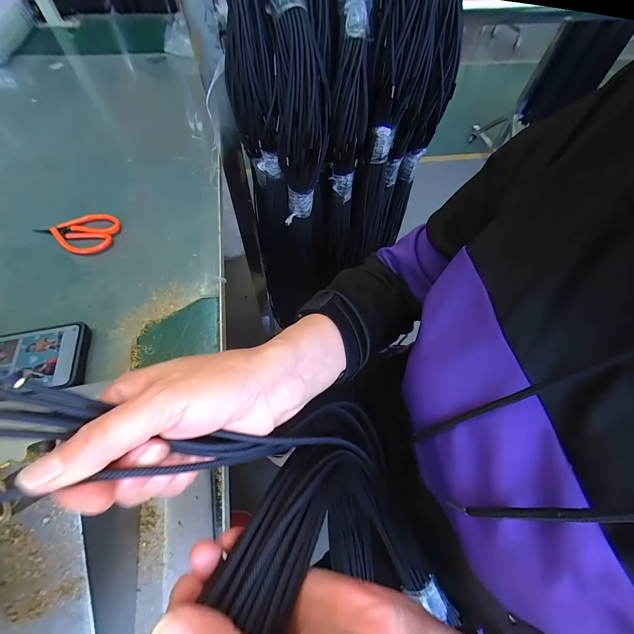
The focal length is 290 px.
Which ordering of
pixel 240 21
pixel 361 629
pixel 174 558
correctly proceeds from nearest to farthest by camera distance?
pixel 361 629 < pixel 174 558 < pixel 240 21

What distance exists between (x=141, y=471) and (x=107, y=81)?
125.1 centimetres

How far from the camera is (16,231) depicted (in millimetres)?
406

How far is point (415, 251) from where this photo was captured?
0.889ft

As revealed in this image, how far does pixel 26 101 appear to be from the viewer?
1.943 ft

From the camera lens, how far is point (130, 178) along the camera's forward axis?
0.48 m

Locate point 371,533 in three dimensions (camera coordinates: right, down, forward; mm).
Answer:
(62, 248, 329)

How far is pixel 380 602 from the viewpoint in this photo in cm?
13.9

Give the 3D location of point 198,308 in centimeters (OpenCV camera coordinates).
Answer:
(-14.6, -1.0, 35.3)

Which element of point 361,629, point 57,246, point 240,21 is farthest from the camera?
point 57,246

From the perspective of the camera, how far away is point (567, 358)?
14.6 cm

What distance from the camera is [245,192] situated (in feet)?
1.87

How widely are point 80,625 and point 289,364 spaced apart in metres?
0.18

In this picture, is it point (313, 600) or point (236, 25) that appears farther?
point (236, 25)

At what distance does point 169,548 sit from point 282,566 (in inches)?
4.70

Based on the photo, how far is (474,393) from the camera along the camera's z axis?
0.17 metres

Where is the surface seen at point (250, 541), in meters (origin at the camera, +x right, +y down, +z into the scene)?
(-0.035, 0.119, 0.152)

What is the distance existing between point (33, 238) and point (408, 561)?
0.63 meters

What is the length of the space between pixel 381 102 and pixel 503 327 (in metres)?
0.35

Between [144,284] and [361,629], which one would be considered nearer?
[361,629]

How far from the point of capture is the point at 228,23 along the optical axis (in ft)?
1.09

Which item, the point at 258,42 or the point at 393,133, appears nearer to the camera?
the point at 258,42

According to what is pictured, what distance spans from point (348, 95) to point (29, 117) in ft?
2.17
